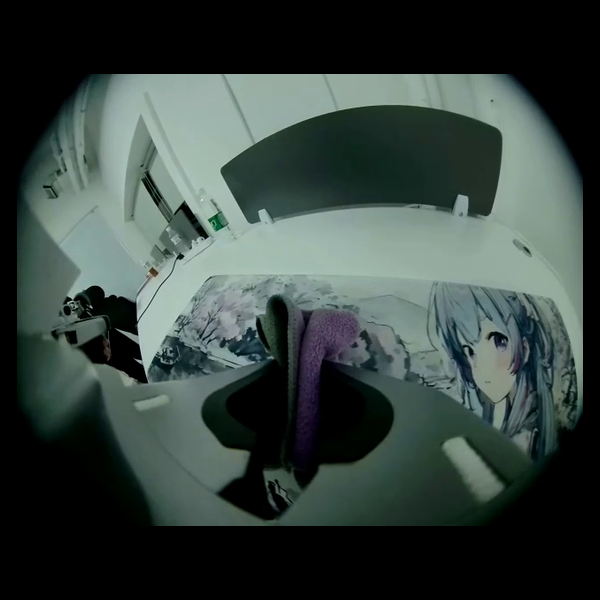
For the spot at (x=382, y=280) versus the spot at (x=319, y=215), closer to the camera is the spot at (x=382, y=280).
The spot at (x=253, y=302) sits 20.0 cm from the camera.
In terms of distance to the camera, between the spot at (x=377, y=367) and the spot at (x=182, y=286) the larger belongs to the spot at (x=182, y=286).
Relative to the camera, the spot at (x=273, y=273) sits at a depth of 23.3 cm.
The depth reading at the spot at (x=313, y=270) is 20.4 cm.
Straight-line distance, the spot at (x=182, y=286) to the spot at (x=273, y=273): 37.6 cm.
